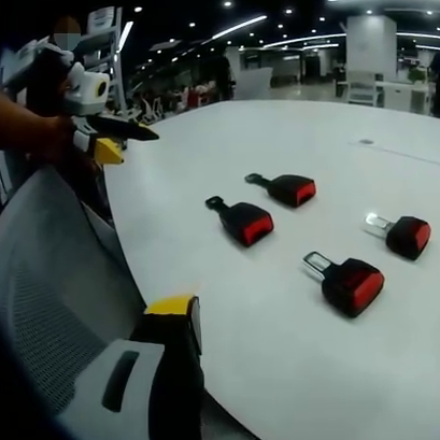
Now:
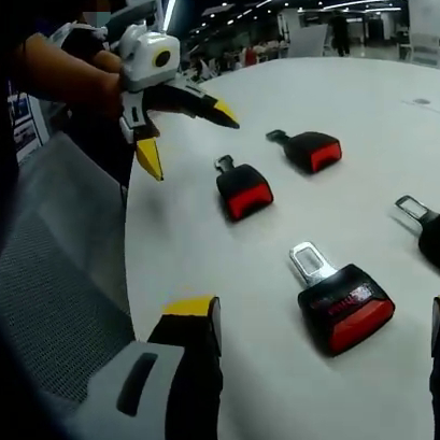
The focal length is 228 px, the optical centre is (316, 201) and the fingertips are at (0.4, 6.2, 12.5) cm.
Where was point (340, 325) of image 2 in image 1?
[357, 290]
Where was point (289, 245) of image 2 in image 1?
[299, 257]
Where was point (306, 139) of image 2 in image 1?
[286, 181]
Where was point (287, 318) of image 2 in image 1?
[312, 302]
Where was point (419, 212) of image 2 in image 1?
[382, 224]
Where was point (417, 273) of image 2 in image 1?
[390, 261]
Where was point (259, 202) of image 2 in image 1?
[264, 230]
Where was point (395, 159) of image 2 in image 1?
[355, 191]
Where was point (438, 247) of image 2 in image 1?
[400, 242]
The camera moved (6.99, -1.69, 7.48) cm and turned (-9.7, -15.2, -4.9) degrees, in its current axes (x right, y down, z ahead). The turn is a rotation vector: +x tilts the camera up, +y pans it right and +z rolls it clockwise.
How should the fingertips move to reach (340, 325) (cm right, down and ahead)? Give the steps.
In image 1: (357, 290)
Lens distortion: significant, but it mostly cancels in the depth
With the camera's turn undone = (357, 290) rotated by (9.7, 15.2, 4.9) degrees = (413, 259)
Shift in x = 413 - 340 = 73 px
Pixels from centre = 413 - 316 = 97 px
Depth = (focal length × move right - pixels from centre × move ahead) / shift = (228 × 6.99 - 97 × 7.48) / 73 = (1593.72 - 725.56) / 73 = 868.16 / 73 = 11.9 cm
Right of the camera ≈ 1.4 cm
Down from the camera ≈ 7.3 cm
From the fingertips = (right, down, depth) - fingertips = (1.4, 7.3, 11.9) - (0.4, 6.2, 12.5) = (1.0, 1.1, -0.6) cm
Between the fingers? maybe
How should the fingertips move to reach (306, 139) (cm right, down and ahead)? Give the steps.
In image 1: (286, 181)
Lens distortion: small
With the camera's turn undone = (286, 181) rotated by (9.7, 15.2, 4.9) degrees = (351, 141)
Shift in x = 351 - 306 = 45 px
Pixels from centre = 351 - 316 = 35 px
Depth = (focal length × move right - pixels from centre × move ahead) / shift = (228 × 6.99 - 35 × 7.48) / 45 = (1593.72 - 261.8) / 45 = 1331.92 / 45 = 29.6 cm
Right of the camera ≈ -1.4 cm
Down from the camera ≈ -8.3 cm
From the fingertips = (right, down, depth) - fingertips = (-1.4, -8.3, 29.6) - (0.4, 6.2, 12.5) = (-1.8, -14.5, 17.1) cm
Between the fingers? no
